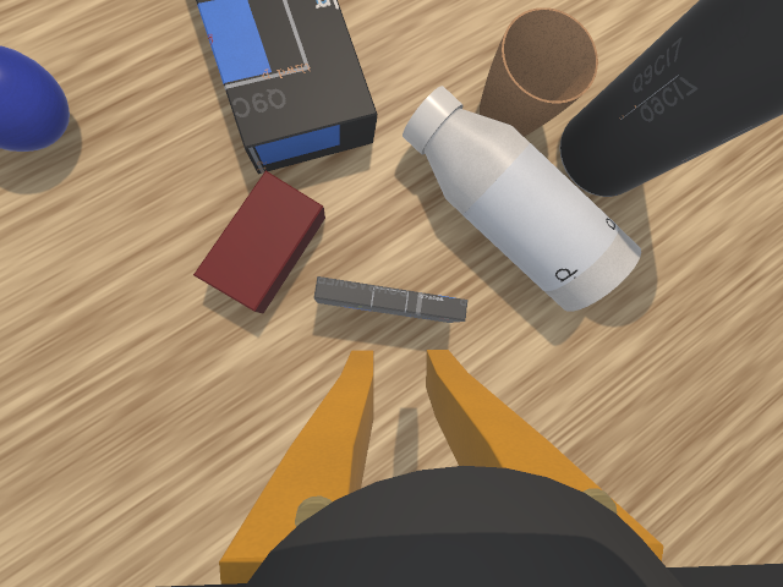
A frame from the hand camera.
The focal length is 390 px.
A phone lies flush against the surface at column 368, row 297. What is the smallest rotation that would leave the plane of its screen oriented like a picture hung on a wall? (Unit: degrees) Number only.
89
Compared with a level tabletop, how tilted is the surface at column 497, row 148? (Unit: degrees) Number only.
4
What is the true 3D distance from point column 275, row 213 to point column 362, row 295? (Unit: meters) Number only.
0.056
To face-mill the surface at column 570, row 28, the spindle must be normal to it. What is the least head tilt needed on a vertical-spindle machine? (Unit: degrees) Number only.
87
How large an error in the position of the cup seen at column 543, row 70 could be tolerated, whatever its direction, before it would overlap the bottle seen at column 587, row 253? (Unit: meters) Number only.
0.007
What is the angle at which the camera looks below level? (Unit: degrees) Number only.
81
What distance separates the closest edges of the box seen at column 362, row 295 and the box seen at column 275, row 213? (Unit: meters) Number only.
0.016
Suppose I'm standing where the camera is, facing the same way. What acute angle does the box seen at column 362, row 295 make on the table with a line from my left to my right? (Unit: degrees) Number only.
8
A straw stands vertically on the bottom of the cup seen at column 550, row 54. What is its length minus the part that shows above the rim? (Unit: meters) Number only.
0.043
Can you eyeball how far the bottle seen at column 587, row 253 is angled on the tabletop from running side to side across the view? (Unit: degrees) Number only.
42
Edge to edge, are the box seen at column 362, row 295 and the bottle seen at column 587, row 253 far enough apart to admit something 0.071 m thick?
No
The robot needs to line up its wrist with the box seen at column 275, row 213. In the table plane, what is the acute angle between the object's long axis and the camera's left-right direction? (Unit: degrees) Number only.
59
